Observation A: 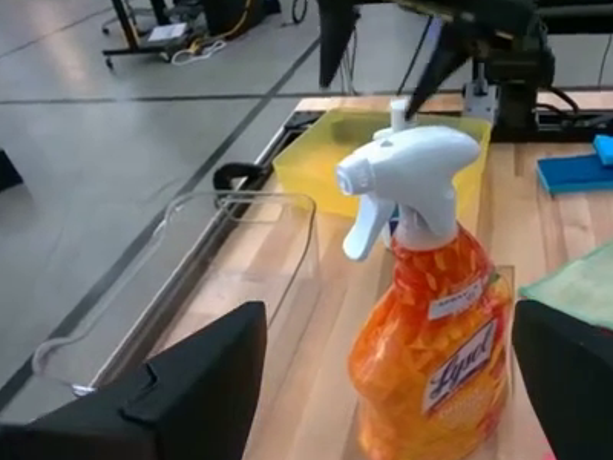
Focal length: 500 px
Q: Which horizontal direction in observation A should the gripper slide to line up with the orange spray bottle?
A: right
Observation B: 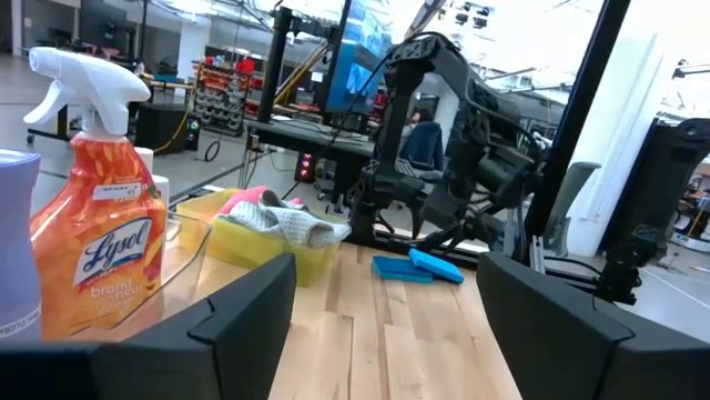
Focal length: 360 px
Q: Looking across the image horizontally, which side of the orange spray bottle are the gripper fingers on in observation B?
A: right
